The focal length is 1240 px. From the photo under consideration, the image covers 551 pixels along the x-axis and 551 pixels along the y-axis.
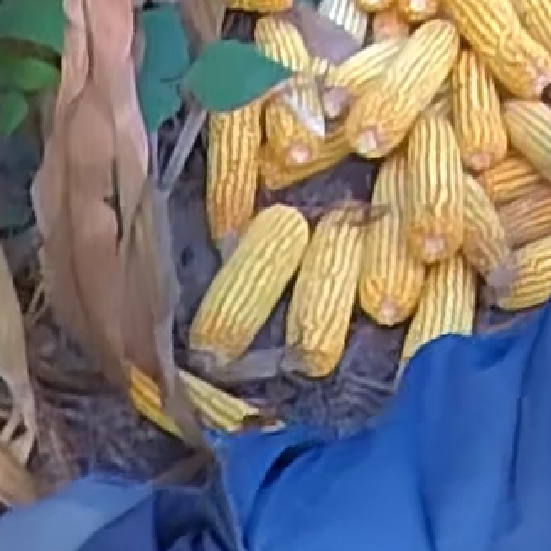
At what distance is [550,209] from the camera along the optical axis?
3.999 feet

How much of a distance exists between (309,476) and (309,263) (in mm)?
779

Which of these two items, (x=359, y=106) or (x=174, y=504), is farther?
(x=359, y=106)

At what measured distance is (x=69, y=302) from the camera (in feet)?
3.356

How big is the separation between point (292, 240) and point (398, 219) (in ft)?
0.350

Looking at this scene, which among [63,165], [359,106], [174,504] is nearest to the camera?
[174,504]

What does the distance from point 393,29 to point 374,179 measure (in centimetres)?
25.3

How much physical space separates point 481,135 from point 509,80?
0.070 metres

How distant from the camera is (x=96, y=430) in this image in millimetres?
1070

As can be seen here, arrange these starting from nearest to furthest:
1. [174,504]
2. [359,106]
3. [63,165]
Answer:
1. [174,504]
2. [63,165]
3. [359,106]

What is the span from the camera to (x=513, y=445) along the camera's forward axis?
381 mm

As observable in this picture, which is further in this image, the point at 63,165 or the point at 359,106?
the point at 359,106

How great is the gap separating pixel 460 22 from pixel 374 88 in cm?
15.3

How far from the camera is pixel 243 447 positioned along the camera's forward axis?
45.0 centimetres

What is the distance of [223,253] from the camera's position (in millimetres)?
1244

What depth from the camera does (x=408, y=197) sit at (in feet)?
4.012

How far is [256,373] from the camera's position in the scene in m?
1.108

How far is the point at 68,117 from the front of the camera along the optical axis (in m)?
0.900

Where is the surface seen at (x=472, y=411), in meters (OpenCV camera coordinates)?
(0.063, 0.043, 0.392)

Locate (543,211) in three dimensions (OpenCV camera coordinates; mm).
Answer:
(267, -64, 1220)

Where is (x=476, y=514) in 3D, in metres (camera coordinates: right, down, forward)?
(0.062, 0.073, 0.380)

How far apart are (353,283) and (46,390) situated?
0.982 ft
